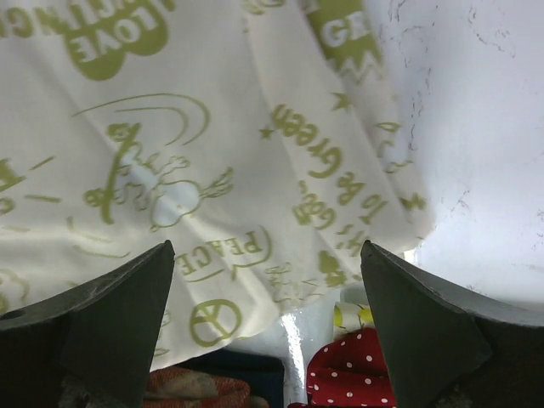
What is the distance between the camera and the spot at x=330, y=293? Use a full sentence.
The depth of the spot at x=330, y=293 is 208 millimetres.
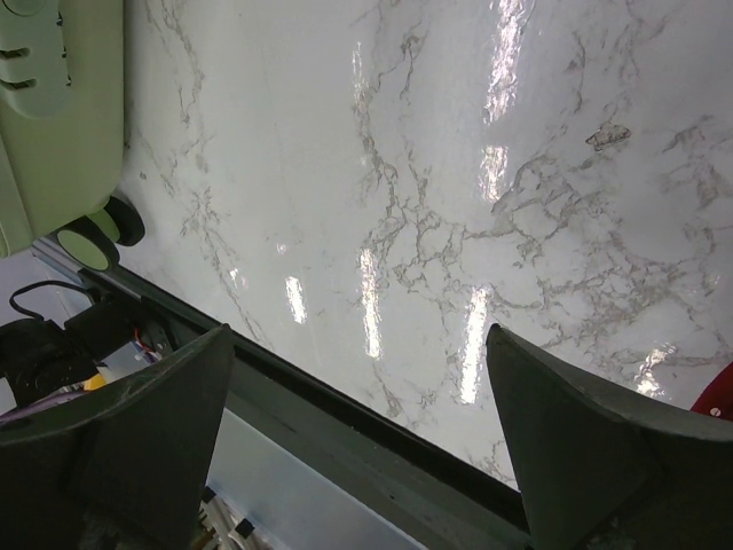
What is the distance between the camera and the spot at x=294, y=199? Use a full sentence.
The depth of the spot at x=294, y=199 is 263 millimetres.
